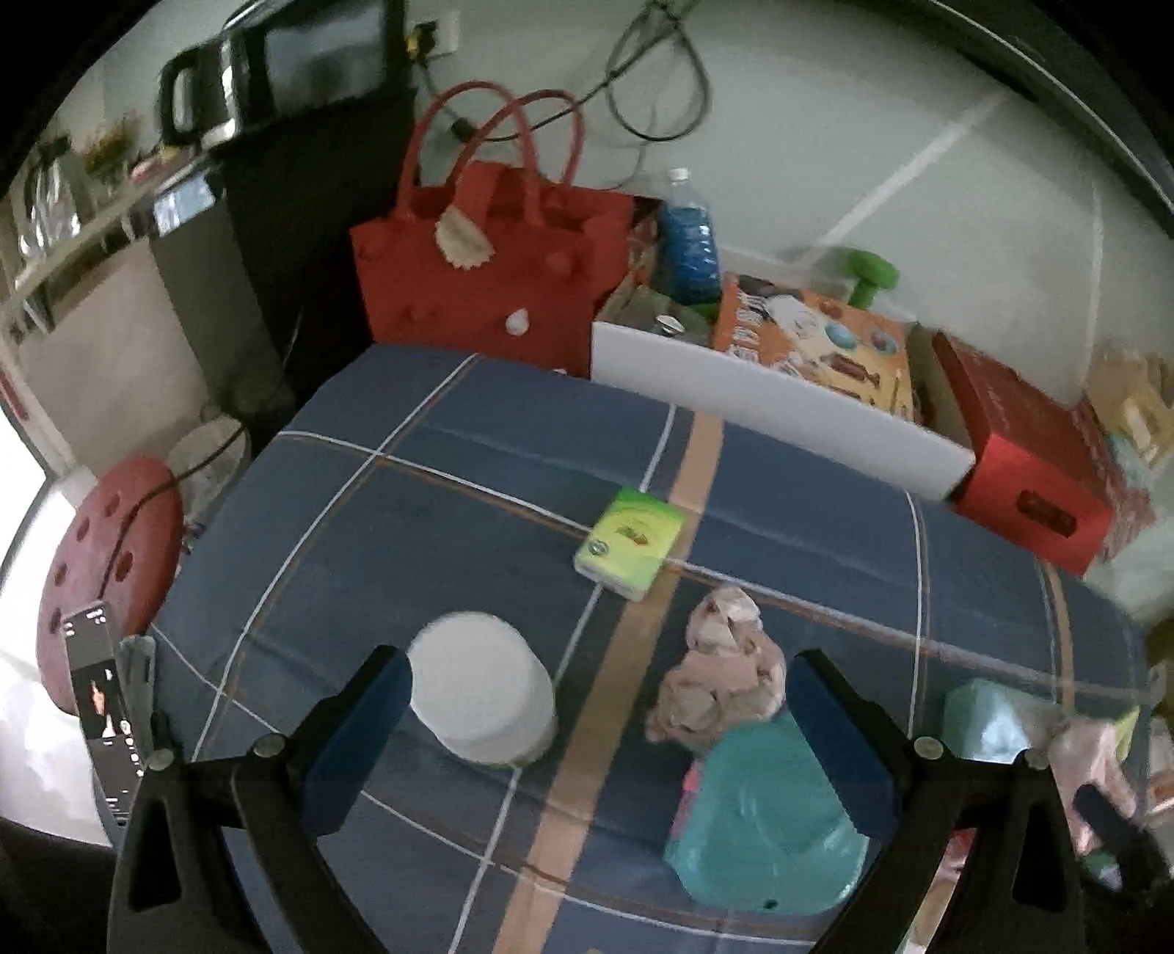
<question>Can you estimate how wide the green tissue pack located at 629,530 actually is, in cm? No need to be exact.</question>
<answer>5</answer>
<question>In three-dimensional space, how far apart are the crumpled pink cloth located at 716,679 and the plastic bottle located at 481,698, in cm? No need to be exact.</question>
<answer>13</answer>
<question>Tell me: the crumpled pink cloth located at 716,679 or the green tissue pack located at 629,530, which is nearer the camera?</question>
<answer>crumpled pink cloth</answer>
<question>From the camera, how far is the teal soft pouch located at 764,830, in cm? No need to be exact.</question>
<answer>13</answer>
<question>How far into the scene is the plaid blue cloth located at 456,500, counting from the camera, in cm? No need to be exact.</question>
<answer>31</answer>
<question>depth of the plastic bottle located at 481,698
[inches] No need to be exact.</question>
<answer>6</answer>
